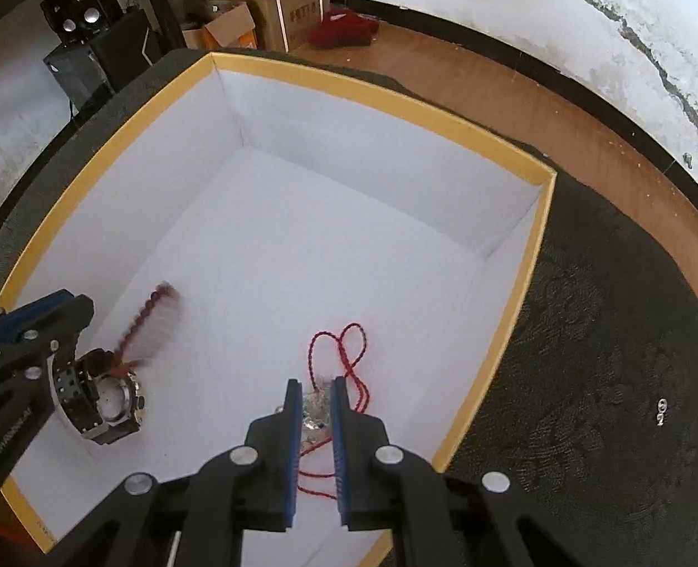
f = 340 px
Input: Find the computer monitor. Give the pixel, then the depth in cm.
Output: I can't see the computer monitor here.
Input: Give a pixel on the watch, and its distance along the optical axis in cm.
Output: (107, 401), 16.9 cm
